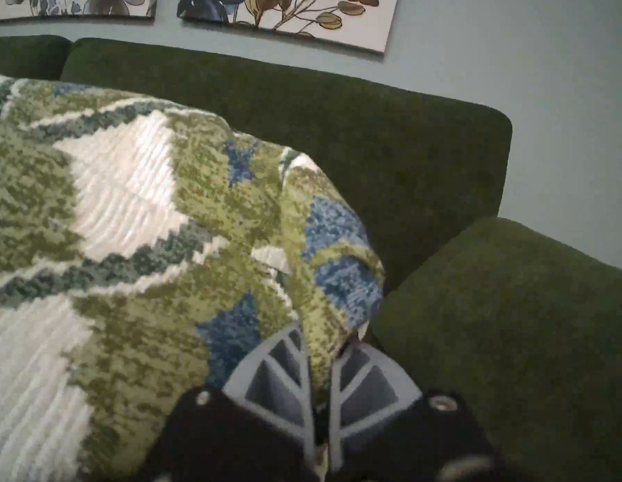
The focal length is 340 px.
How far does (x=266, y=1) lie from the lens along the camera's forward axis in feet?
2.845

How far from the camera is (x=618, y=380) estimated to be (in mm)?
208

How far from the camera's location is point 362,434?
7.2cm

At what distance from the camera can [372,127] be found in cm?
61.9

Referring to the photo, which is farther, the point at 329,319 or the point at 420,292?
the point at 420,292

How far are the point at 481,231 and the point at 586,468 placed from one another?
349 mm

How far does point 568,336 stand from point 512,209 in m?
0.872

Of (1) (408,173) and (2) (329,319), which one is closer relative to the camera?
(2) (329,319)

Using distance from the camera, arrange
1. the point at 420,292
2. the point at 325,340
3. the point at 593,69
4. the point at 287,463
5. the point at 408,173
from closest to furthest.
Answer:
the point at 287,463
the point at 325,340
the point at 420,292
the point at 408,173
the point at 593,69

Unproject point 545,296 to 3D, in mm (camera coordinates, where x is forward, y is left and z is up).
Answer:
(315, -237, -57)

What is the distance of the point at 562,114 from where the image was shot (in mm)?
882

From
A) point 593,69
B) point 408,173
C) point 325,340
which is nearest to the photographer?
point 325,340

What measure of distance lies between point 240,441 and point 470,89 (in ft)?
3.503

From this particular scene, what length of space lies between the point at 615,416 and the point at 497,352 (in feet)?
0.400

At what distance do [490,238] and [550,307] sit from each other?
0.165m

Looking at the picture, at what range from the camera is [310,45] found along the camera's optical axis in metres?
0.919

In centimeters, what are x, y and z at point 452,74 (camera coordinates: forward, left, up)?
(89.4, -39.7, 47.1)

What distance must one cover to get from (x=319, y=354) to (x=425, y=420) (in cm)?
4.2

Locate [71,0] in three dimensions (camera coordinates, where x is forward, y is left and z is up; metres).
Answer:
(0.916, 0.786, 0.782)

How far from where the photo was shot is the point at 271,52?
0.939 m

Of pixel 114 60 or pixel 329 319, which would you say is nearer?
pixel 329 319

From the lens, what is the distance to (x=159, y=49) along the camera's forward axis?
0.674m

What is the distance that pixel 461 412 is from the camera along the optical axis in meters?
0.073
